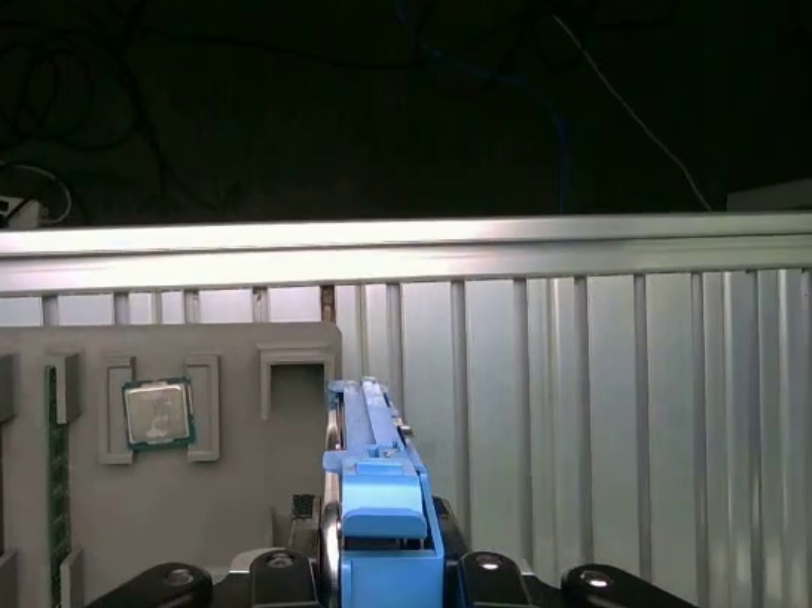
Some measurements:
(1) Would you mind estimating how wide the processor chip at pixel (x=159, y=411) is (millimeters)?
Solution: approximately 36 millimeters
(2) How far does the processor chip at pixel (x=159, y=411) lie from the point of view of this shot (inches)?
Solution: approximately 12.7 inches
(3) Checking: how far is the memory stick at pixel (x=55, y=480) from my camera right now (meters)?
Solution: approximately 0.310 meters
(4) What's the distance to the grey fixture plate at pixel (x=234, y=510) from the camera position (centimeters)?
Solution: approximately 33.8 centimeters
